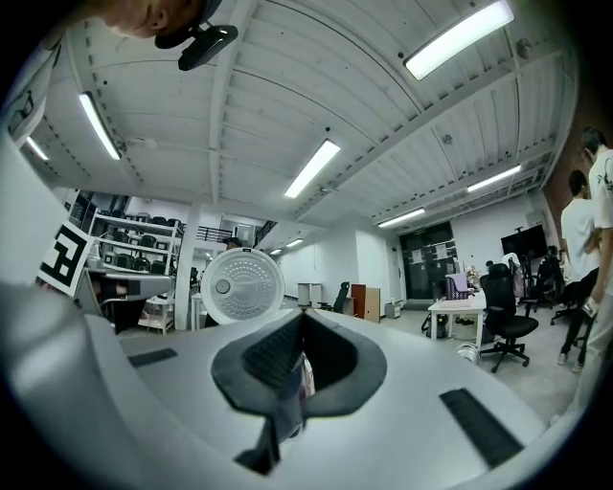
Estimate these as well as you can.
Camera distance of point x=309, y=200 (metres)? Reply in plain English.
Looking through the camera, point x=309, y=200 is about 3.177 m away.
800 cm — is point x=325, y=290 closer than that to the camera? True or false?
True.
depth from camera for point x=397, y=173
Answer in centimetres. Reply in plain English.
The depth of point x=397, y=173 is 219.5 cm.
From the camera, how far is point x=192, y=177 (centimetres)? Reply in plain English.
The distance between the lens and point x=192, y=177 is 223.0 cm.
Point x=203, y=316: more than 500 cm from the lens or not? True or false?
False.
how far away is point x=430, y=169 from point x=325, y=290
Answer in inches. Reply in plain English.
Point x=325, y=290 and point x=430, y=169 sit about 150.3 in from each other.
